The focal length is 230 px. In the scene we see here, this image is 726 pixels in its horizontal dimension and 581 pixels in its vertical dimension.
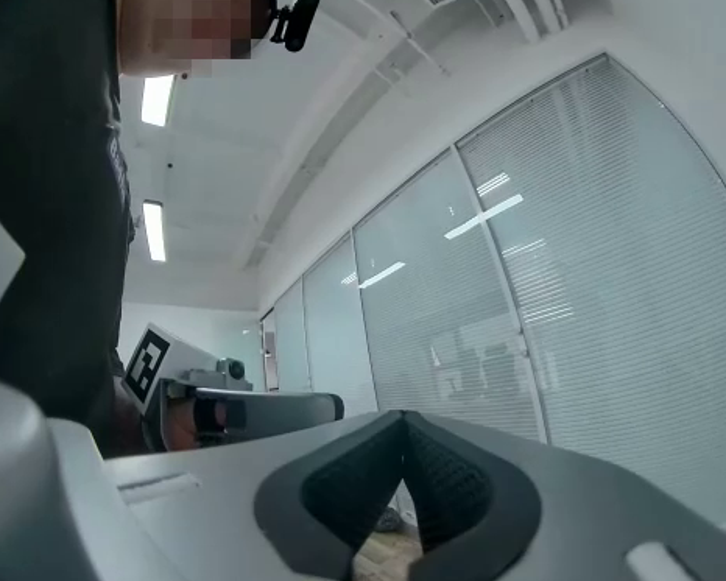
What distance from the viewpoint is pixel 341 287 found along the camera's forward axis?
2.309 m

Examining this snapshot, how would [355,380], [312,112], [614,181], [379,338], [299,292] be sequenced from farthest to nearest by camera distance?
[299,292] → [312,112] → [355,380] → [379,338] → [614,181]

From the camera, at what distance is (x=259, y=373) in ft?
14.892

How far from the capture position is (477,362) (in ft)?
3.634

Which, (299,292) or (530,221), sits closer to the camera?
(530,221)

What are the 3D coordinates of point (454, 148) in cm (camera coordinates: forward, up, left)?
(136.9, 96.7, -57.4)

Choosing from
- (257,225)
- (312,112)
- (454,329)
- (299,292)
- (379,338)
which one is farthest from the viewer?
(257,225)

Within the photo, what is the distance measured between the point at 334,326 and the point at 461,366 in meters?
1.451

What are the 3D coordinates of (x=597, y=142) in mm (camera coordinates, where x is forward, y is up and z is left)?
(670, 741, -1065)

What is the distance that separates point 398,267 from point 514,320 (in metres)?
0.920

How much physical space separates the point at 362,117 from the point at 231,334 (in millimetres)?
4350

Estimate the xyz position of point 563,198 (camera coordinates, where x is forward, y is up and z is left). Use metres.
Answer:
(0.820, 0.454, -0.917)

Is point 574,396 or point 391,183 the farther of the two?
point 391,183

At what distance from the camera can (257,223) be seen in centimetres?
382.9

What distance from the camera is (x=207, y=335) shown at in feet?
13.997

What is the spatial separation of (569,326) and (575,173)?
0.738 metres

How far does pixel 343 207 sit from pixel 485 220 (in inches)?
64.04

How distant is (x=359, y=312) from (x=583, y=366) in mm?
1652

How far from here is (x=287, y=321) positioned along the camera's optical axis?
3.490m

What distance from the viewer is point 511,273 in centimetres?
100.7

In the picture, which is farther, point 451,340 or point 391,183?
point 391,183

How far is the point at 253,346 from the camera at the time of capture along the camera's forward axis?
4660 millimetres

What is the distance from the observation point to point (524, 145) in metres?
0.988
